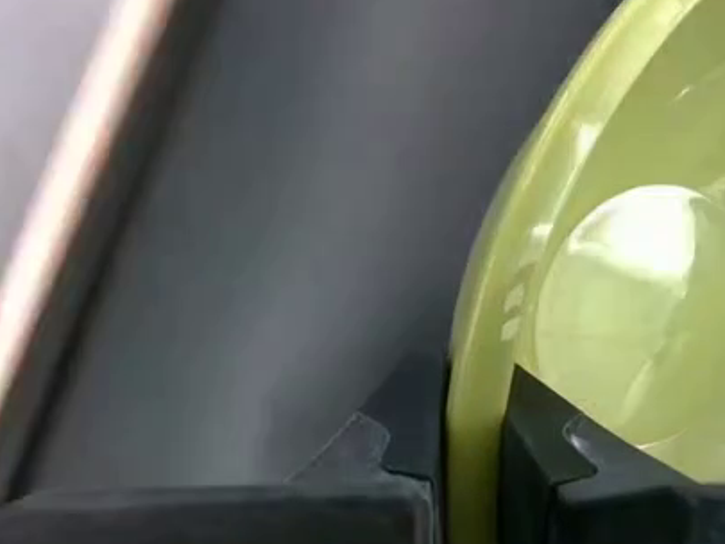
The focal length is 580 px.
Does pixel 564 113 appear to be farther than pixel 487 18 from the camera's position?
No

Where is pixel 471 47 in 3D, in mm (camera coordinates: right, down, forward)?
(72, -147, 375)

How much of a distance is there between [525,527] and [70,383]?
0.30 meters

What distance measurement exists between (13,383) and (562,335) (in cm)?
28.1

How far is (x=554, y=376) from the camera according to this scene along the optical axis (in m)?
0.12

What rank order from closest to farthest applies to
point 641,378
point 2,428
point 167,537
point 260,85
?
point 167,537, point 641,378, point 2,428, point 260,85

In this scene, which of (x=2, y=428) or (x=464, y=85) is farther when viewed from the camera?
(x=464, y=85)

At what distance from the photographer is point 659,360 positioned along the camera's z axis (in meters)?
0.12

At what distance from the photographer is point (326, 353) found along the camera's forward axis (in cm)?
32.3

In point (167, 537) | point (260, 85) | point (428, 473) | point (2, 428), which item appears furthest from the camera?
point (260, 85)

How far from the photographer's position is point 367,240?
34.1 cm

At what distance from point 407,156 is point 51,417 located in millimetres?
242

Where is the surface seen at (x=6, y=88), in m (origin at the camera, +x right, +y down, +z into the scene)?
(-0.208, -0.108, 0.350)

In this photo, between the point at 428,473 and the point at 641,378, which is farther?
the point at 641,378

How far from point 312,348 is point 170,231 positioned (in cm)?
10.4

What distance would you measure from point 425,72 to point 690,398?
293 mm

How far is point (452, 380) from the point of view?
8.3 centimetres

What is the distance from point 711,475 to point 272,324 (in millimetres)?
239

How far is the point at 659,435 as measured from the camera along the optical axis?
0.401ft

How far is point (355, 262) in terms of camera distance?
0.34 m

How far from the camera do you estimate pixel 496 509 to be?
0.08 meters

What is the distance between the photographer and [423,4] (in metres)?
0.38

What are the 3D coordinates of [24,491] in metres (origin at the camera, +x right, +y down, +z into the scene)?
(-0.167, 0.109, 0.297)
